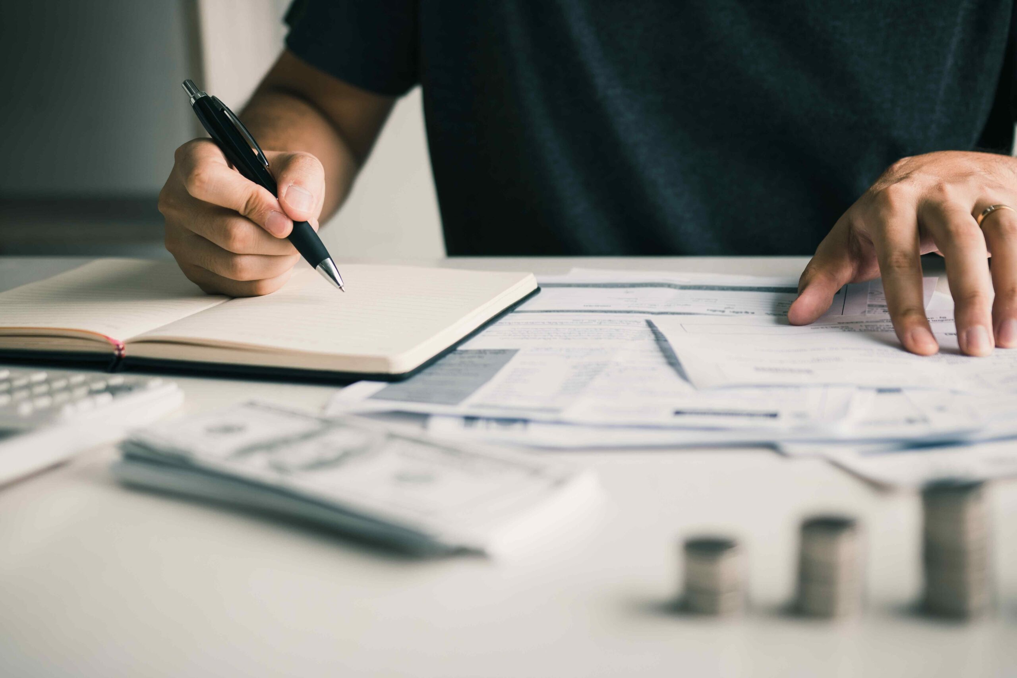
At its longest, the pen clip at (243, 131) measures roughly 0.045m.
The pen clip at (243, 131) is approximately 0.004m in width.
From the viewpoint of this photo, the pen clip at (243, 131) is 0.551m away.
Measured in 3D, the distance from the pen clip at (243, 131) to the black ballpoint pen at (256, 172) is 0.025m.
